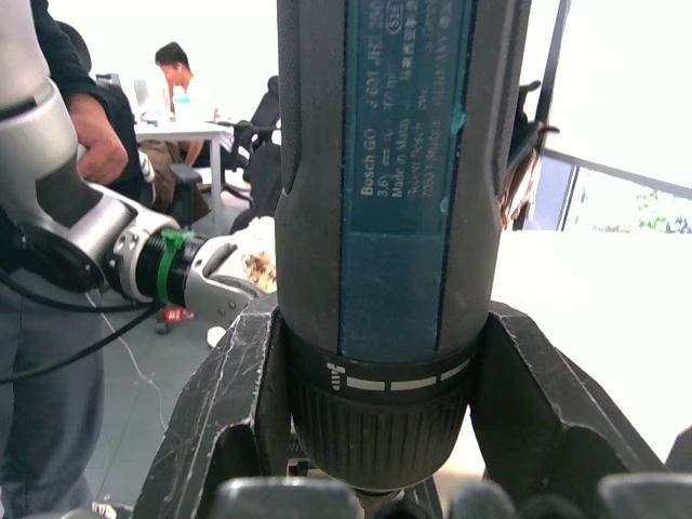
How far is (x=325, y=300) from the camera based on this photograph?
0.219ft

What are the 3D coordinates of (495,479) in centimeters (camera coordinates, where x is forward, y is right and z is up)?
(7.8, 2.8, -4.1)

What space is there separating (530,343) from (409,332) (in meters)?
0.020

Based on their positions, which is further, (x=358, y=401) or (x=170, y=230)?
(x=170, y=230)

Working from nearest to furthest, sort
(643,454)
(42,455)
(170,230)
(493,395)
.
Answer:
(643,454)
(493,395)
(170,230)
(42,455)

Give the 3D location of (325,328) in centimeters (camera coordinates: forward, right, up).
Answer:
(6.9, -0.3, -1.2)

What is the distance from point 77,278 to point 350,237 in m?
0.300

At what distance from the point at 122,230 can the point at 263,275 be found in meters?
0.112

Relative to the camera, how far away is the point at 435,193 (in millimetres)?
60

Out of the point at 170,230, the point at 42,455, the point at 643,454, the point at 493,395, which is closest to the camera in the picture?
the point at 643,454

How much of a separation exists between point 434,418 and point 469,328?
0.018 m

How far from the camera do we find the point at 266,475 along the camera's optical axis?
2.43 inches

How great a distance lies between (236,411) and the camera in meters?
0.058

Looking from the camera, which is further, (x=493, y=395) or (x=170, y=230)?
(x=170, y=230)

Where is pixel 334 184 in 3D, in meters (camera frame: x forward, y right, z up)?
(0.061, -0.002, 0.010)

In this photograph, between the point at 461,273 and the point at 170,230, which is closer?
the point at 461,273

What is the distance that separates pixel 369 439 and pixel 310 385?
14 mm

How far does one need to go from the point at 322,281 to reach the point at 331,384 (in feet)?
0.063

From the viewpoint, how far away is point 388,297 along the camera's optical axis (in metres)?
0.064

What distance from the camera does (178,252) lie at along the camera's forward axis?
287 millimetres

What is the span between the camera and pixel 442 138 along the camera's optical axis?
59 mm

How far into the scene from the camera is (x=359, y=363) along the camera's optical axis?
0.069m

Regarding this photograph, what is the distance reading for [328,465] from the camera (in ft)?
0.275
